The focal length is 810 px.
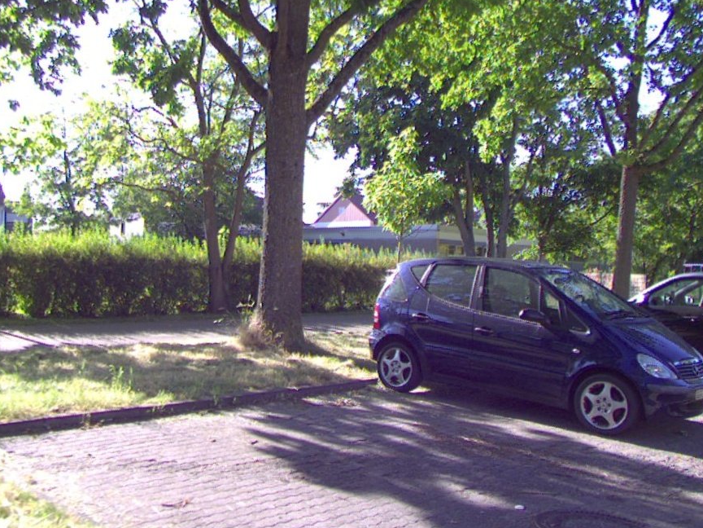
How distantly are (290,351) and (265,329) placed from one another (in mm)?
592

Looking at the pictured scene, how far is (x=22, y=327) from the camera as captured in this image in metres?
14.8

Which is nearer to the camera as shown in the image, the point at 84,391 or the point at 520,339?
the point at 84,391

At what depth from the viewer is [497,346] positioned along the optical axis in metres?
8.98

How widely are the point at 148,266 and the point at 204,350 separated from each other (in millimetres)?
7710

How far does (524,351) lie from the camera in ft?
28.8

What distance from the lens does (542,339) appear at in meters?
8.67

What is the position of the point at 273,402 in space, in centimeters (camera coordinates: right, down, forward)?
(-83, 140, 849)

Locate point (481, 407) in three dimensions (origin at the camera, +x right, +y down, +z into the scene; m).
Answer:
(1.35, 1.49, 9.11)

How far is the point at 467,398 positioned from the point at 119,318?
1088 centimetres

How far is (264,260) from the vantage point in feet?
40.3

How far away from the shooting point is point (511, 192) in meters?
34.4

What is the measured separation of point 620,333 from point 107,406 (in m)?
4.92

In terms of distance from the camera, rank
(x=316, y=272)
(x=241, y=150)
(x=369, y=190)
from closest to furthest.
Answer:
(x=241, y=150), (x=316, y=272), (x=369, y=190)

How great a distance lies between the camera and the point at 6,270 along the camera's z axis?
16.5m

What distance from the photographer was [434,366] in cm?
952

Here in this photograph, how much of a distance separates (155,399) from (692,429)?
17.2 ft

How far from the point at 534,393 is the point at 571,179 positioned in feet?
95.5

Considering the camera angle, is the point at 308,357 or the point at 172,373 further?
the point at 308,357

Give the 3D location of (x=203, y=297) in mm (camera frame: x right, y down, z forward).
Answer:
(-3840, 841, 20594)

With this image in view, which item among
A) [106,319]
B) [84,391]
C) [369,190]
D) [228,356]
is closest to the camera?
[84,391]

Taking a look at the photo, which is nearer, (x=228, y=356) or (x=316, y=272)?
(x=228, y=356)

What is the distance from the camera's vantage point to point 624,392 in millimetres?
8404
